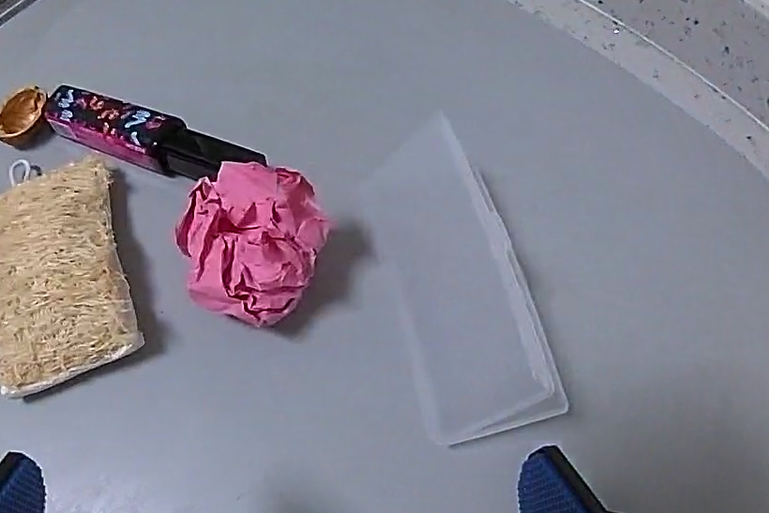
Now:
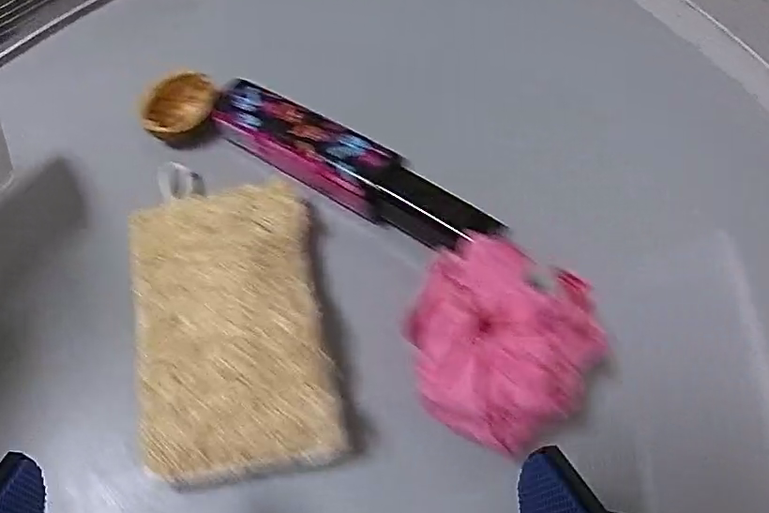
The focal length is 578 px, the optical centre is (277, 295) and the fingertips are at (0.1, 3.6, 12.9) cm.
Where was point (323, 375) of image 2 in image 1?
[116, 288]
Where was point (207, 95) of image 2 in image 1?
[42, 103]
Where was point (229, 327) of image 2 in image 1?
[48, 264]
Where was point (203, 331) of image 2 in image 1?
[31, 271]
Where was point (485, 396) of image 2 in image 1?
[232, 279]
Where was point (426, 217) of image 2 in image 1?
[196, 159]
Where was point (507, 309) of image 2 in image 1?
[247, 209]
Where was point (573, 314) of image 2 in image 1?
[298, 202]
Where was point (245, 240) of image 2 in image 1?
[61, 201]
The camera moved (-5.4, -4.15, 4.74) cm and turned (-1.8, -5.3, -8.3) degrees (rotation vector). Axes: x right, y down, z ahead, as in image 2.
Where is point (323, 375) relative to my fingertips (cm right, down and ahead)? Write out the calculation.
Match in image 1: (116, 288)
Lens distortion: small
With the camera's turn undone = (116, 288) rotated by (1.8, 5.3, 8.3) degrees = (176, 251)
Shift in x = 176 - 323 = -147 px
Pixels from centre = 176 - 277 = -101 px
Depth = (focal length × move right - pixels from centre × move ahead) / shift = (578 × (-5.4) - (-101) × 4.74) / (-147) = (-3121.2 - (-478.74)) / (-147) = -2642.46 / (-147) = 18.0 cm
Right of the camera = (x - centre x) × depth / focal length = (323 - 277) × 18.0 / 578 = 1.4 cm
Down from the camera = (y - centre y) × depth / focal length = (375 - 295) × 18.0 / 578 = 2.5 cm
From the fingertips = (right, down, depth) - fingertips = (1.4, 2.5, 18.0) - (0.1, 3.6, 12.9) = (1.3, -1.1, 5.1) cm
Would closing now pinch that exact spot? no
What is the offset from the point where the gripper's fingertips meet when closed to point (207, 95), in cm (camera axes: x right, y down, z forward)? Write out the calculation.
Match in image 1: (42, 103)
Lens distortion: too large to triangulate
Depth ≈ 24.5 cm
Right of the camera ≈ -3.1 cm
Down from the camera ≈ -8.9 cm
From the fingertips = (right, down, depth) - fingertips = (-3.1, -8.9, 24.5) - (0.1, 3.6, 12.9) = (-3.2, -12.5, 11.6) cm
Would closing now pinch that exact spot? no
